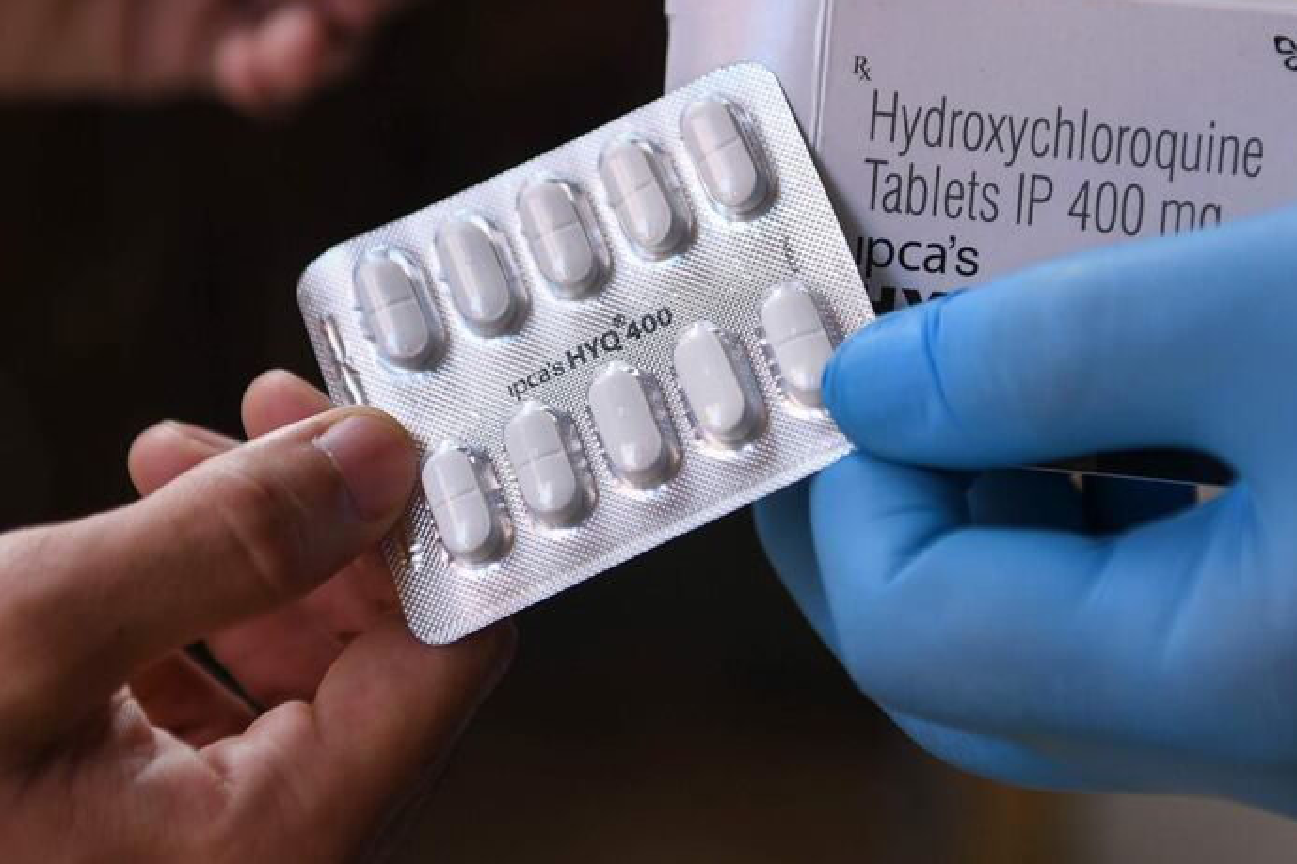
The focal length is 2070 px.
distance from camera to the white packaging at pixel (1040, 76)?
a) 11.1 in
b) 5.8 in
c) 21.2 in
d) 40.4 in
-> a) 11.1 in
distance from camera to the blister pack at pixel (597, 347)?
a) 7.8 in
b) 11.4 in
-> b) 11.4 in
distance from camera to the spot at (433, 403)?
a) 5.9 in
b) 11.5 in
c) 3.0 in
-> b) 11.5 in
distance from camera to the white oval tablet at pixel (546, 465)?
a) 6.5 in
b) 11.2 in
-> b) 11.2 in
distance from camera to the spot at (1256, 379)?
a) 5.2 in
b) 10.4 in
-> b) 10.4 in
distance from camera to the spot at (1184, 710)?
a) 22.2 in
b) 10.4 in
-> b) 10.4 in
